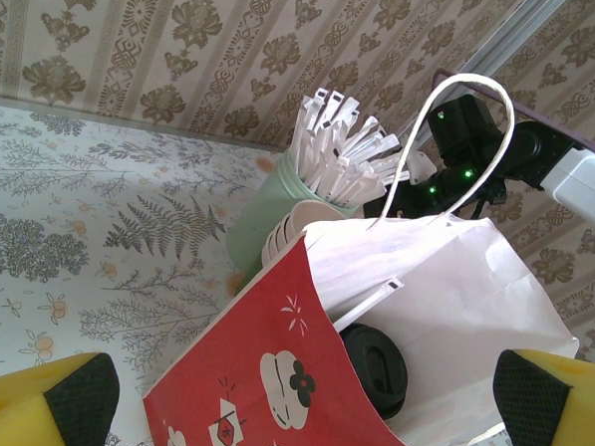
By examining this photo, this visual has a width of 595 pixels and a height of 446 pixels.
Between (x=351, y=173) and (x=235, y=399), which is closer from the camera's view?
(x=235, y=399)

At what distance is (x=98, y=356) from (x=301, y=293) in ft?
0.344

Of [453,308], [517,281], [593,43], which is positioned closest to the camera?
[517,281]

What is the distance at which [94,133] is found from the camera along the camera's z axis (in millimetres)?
505

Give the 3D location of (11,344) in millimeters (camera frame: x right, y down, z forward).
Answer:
(-233, 100, 312)

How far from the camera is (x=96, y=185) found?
0.456m

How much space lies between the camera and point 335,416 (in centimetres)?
17.3

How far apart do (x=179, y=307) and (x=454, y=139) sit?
38.1 cm

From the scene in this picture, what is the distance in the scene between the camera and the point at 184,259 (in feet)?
1.511

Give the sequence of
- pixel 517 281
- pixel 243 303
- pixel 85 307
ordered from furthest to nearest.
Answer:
pixel 85 307 → pixel 517 281 → pixel 243 303

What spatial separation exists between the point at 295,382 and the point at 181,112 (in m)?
0.527

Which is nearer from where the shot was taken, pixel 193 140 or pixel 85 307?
pixel 85 307

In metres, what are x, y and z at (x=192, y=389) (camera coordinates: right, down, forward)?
(-0.072, 0.116, 0.266)

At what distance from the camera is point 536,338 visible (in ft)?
0.933

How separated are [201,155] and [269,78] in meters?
0.169

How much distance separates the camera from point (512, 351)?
88mm

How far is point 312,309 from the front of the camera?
177 millimetres

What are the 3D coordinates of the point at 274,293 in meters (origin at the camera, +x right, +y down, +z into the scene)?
(-0.012, 0.035, 0.196)

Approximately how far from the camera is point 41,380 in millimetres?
76

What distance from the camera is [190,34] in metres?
0.518

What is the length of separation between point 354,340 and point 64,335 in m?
0.256

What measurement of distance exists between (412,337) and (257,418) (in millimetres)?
203

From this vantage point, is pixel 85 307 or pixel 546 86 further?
pixel 546 86
